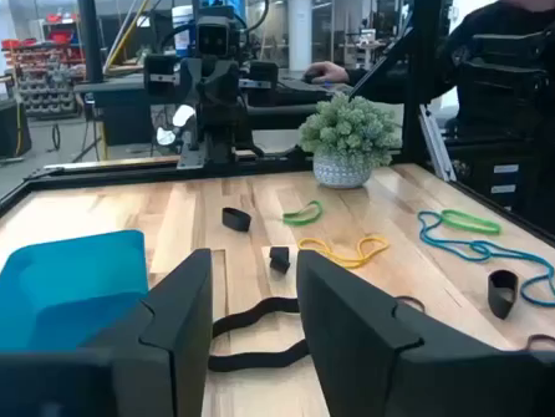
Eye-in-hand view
The blue bin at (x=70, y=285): how far in front of the fingers, along the direction the hand points?
A) 11 cm
B) 21 cm
Answer: B
To get the tool pointing straight at the blue bin, which way do I go and by how much?
A) 14 cm right / 14 cm up
B) 14 cm left / 14 cm up
C) 14 cm right / 14 cm down
D) 14 cm left / 14 cm down
Answer: D
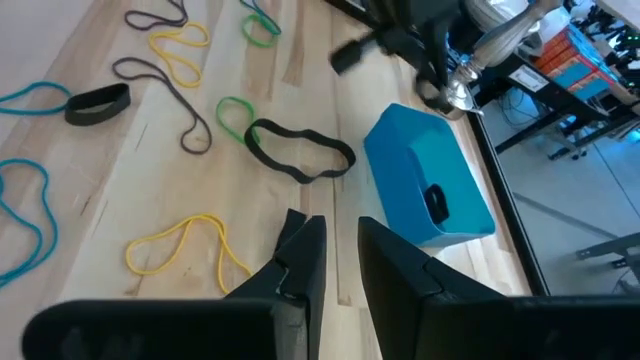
The blue bin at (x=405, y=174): how far in front of the fingers, along the direction the hand points?
A) 27 cm
B) 56 cm
Answer: A
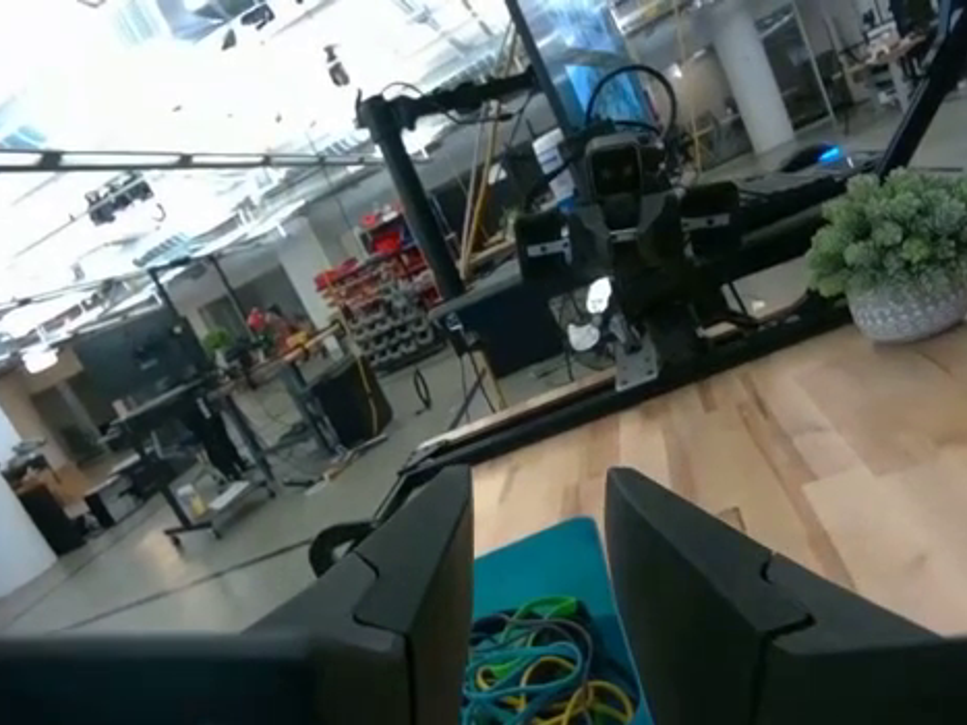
The blue bin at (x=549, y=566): how far in front of the fingers, along the direction the hand points?
A) 10 cm
B) 21 cm
Answer: B
